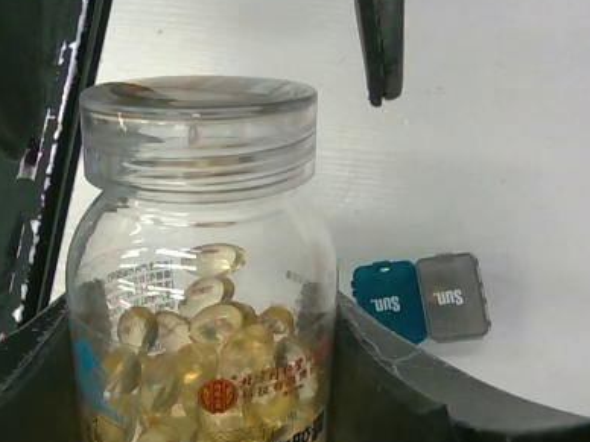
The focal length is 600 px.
Prompt: The grey box at (455, 309) — real length? [inches]
Response: 1.5

Prompt: Does a 2 inches opening suffice to grasp the grey box at (455, 309) across its width?
Response: Yes.

Prompt: What is the Euclidean distance between the grey box at (455, 309) and the jar at (203, 266)? [inches]
Response: 8.4

